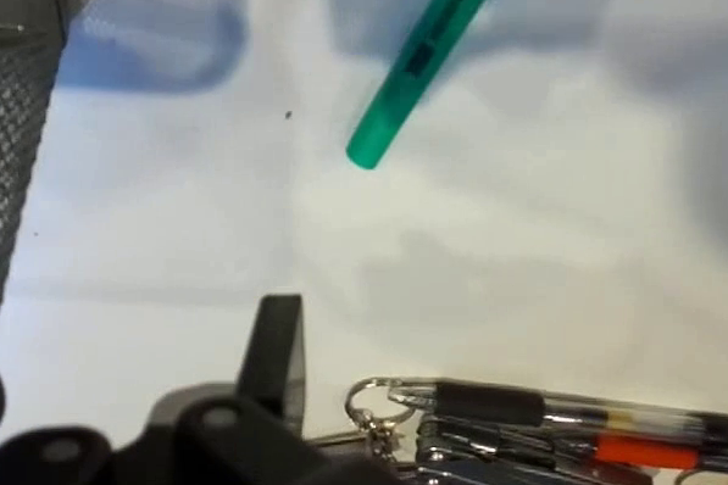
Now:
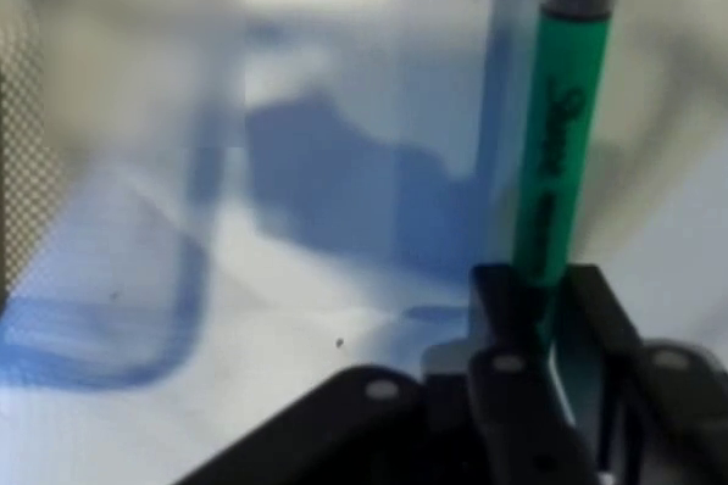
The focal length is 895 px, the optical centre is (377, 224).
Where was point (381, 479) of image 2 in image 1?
on the gripper
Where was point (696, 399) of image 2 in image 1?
on the gripper
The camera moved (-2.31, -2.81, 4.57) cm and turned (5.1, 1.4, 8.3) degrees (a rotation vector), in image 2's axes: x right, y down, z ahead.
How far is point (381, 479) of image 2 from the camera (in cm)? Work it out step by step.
Match in image 1: it moves with the camera, so can't triangulate
Depth ≈ 11.8 cm
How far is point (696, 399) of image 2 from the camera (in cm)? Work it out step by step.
Match in image 1: it moves with the camera, so can't triangulate
Depth ≈ 11.8 cm
